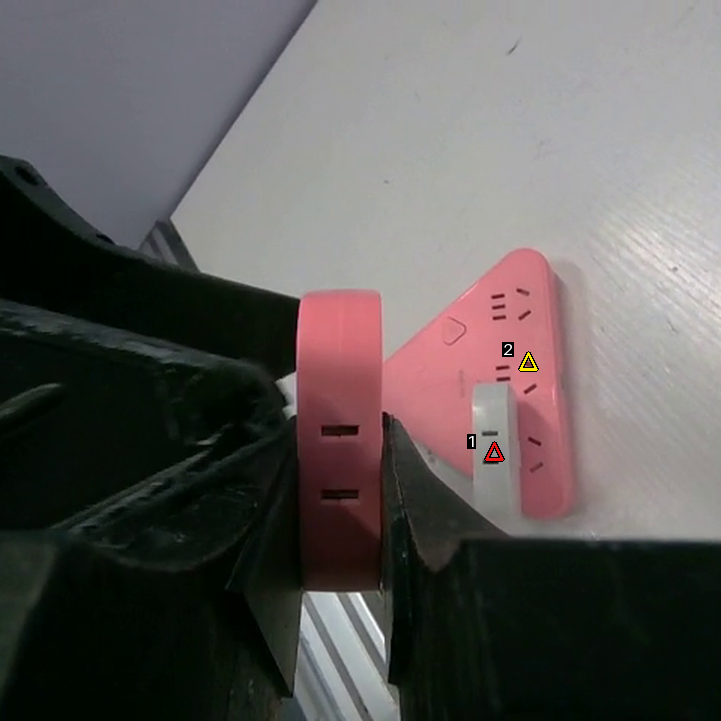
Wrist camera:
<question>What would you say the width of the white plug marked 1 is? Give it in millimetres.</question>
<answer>20 millimeters, roughly.</answer>
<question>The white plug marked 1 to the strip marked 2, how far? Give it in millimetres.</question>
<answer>That's roughly 78 millimeters.</answer>
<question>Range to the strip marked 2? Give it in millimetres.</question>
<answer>Maybe 325 millimeters.</answer>
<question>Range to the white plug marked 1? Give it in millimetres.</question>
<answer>The depth is 266 millimeters.</answer>
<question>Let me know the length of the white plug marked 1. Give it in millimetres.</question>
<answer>It's 57 millimeters long.</answer>
